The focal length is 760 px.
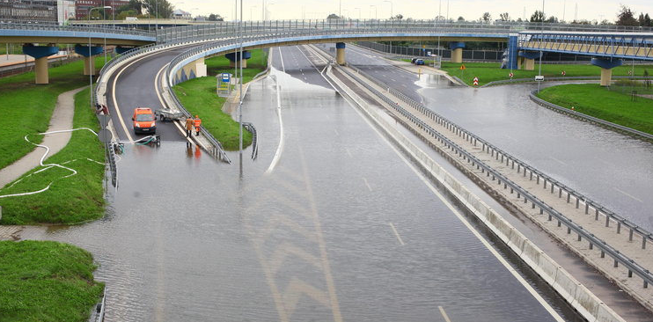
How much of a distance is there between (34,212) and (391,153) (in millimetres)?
23311

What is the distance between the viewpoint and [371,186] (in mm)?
38545

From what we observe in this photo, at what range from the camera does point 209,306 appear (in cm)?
2241

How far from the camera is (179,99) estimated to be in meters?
67.5

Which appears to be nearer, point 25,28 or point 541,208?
point 541,208

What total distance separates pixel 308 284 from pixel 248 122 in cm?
3597

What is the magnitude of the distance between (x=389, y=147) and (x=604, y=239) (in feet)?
77.8

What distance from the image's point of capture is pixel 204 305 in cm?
2248

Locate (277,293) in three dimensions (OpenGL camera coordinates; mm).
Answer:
(-1515, -4109, -23453)

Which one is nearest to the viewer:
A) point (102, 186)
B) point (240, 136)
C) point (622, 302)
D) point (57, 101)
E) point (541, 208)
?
point (622, 302)

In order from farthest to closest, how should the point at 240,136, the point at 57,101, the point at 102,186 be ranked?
the point at 57,101
the point at 240,136
the point at 102,186

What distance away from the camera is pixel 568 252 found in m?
26.9

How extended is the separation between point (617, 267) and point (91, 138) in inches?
1387

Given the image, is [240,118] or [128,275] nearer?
[128,275]

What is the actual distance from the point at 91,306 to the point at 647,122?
52736 mm

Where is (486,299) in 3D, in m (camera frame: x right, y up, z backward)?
(4.88, -4.23, -23.05)

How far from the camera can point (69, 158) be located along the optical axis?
1644 inches

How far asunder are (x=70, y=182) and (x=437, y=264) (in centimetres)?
1890

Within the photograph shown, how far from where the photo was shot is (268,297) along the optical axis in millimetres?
23110

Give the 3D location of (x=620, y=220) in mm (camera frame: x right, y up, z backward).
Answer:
(11074, -2234, -28389)

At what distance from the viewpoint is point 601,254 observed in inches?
1017

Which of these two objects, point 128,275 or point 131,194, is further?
point 131,194

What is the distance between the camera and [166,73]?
78.6m
